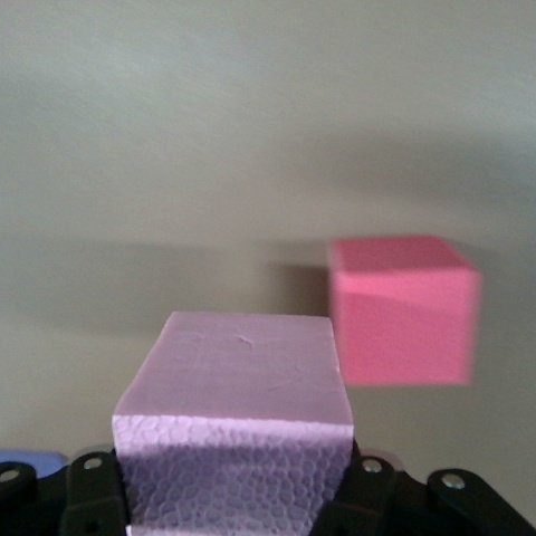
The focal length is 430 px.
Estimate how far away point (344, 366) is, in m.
0.213
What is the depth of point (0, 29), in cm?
22.7
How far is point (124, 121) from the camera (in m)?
0.238
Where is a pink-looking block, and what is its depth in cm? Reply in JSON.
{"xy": [405, 293], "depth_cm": 19.8}
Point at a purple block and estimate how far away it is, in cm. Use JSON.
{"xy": [231, 421], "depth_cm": 10.8}
